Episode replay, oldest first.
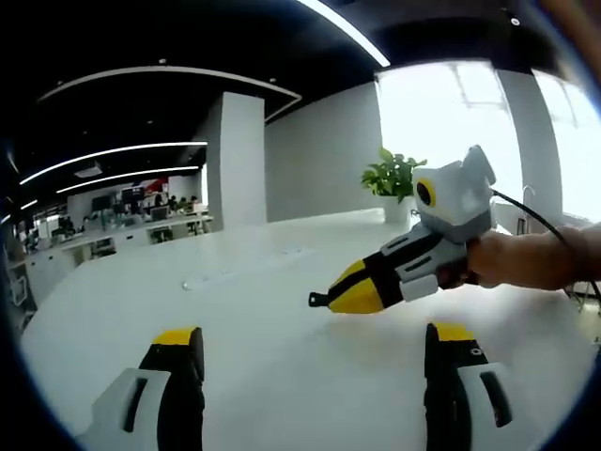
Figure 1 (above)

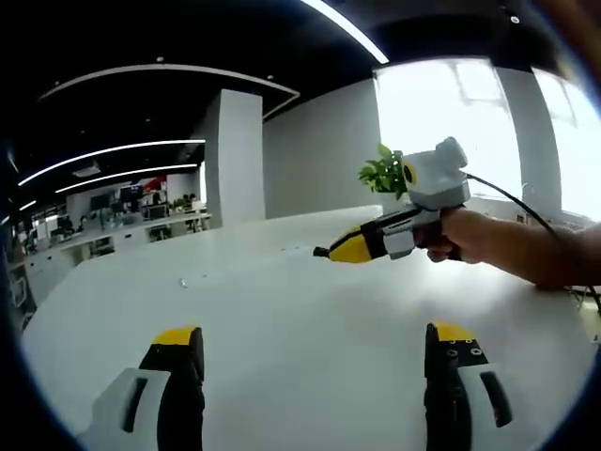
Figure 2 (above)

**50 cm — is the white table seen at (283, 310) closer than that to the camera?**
yes

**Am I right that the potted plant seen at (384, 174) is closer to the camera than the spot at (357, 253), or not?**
no

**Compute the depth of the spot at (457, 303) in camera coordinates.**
approx. 19 cm

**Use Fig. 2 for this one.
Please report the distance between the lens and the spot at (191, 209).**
approx. 443 cm

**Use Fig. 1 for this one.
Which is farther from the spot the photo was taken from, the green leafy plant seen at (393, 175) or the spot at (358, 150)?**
the spot at (358, 150)

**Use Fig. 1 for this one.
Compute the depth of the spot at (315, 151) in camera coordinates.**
approx. 286 cm

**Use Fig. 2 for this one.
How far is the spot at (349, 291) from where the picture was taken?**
approx. 26 cm

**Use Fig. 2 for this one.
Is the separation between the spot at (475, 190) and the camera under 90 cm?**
no

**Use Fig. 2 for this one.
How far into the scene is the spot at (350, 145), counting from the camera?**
approx. 244 cm

